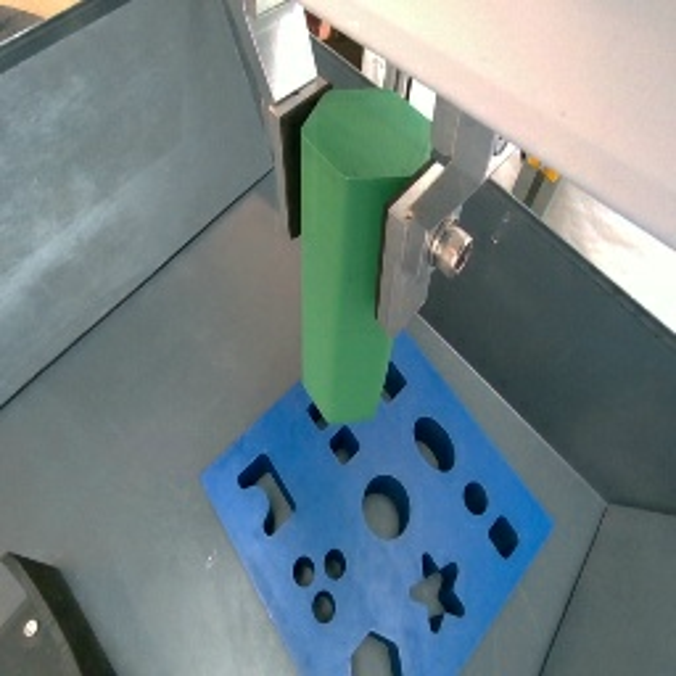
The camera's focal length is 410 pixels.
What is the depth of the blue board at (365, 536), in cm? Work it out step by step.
Real span ≈ 22.9 cm
Edge pixels: (269, 611), (489, 442)
Apparent span = √((489 - 269)² + (611 - 442)²) = 277 px
Distance = focal length × real span / apparent span = 410 × 22.9 / 277 = 33.9 cm
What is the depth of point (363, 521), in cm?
36.1
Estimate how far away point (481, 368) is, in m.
0.472
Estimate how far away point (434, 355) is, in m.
0.486
